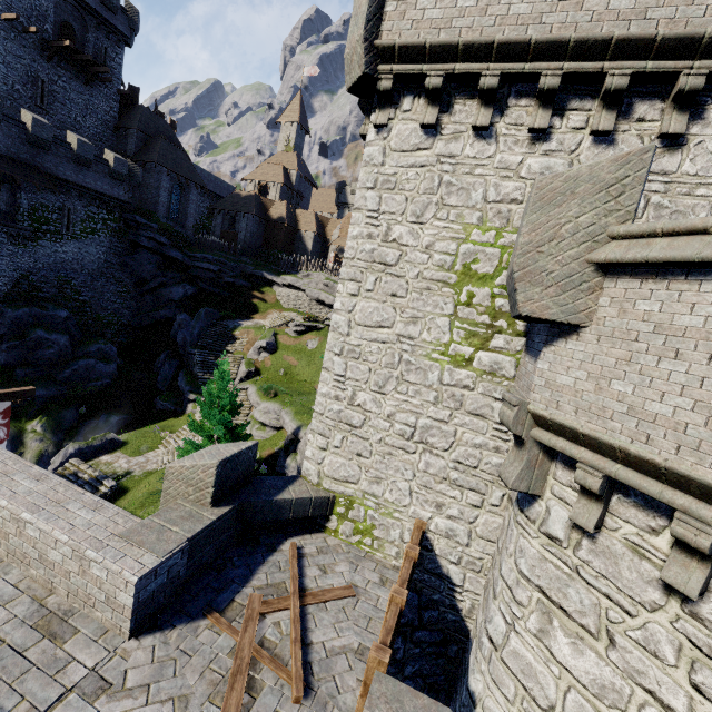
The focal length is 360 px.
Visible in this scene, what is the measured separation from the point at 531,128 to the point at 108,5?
152 feet

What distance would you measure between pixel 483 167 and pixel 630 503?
6.00 meters

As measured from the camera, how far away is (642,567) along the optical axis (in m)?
4.23

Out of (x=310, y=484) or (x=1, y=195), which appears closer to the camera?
(x=310, y=484)

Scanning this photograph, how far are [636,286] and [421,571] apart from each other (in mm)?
6829

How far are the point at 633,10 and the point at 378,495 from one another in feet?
31.7

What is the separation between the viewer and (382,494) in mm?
7930

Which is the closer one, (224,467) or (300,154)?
(224,467)

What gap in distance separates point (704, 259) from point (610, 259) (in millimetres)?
890

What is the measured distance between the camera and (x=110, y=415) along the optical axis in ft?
92.4

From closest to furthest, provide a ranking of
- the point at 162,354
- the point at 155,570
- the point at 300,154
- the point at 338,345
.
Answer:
1. the point at 155,570
2. the point at 338,345
3. the point at 162,354
4. the point at 300,154

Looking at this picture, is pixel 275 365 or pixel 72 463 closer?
pixel 72 463

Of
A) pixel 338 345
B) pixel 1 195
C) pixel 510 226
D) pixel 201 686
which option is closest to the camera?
pixel 201 686

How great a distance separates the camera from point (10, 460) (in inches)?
281

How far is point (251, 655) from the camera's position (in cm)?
537

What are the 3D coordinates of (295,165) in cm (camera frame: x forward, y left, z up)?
(5328, 907, 2856)

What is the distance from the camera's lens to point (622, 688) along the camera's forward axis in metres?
4.26

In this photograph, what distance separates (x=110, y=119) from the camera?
118ft

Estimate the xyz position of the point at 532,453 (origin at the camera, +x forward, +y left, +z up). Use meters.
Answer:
(5.36, -2.65, -1.46)

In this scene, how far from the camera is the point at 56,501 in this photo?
626 cm

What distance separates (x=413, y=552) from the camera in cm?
658

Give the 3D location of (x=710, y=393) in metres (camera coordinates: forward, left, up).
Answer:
(3.51, -3.50, -0.37)

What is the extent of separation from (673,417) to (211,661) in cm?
678
